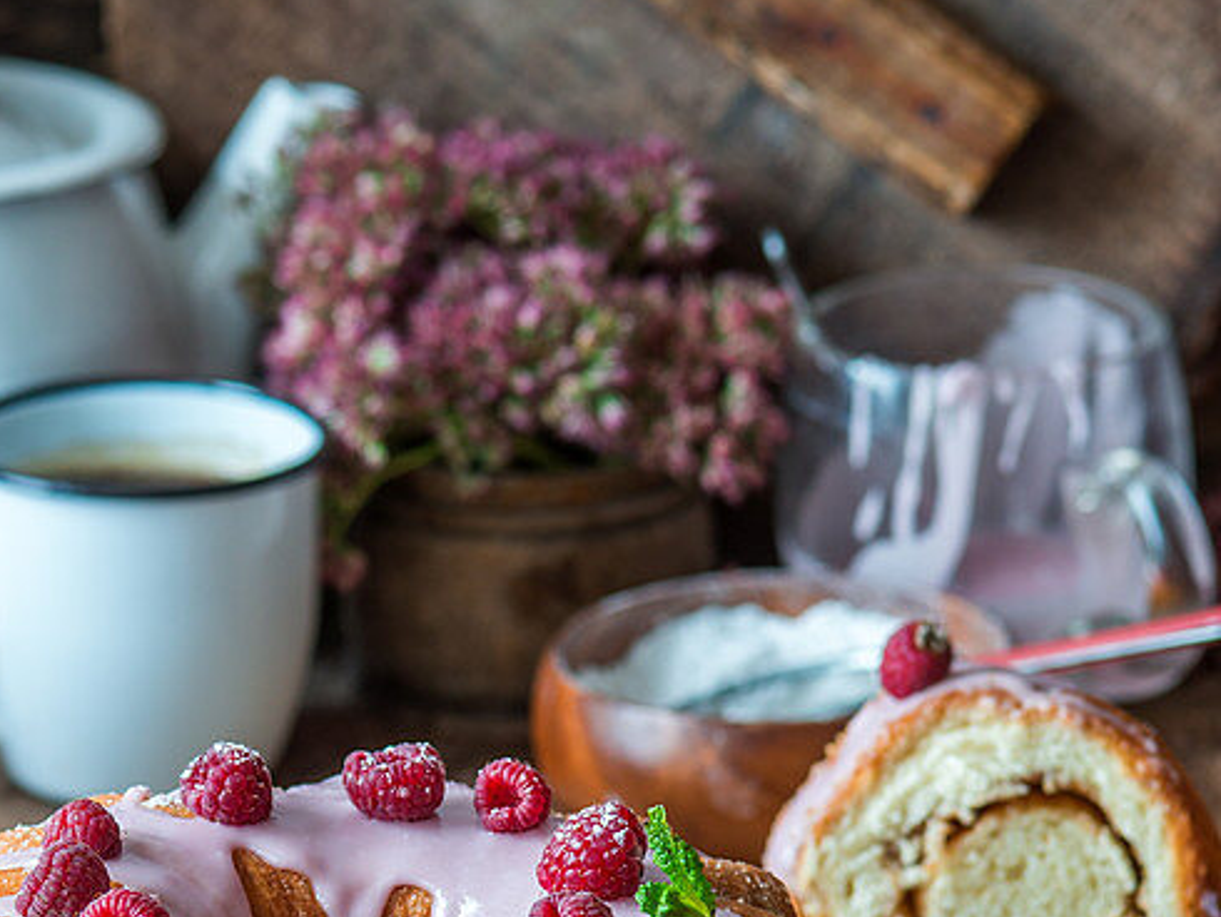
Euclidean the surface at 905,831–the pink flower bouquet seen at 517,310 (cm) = 22.6
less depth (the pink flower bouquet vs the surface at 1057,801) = surface at 1057,801
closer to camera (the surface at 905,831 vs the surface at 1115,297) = surface at 905,831
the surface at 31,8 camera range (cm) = 127.6
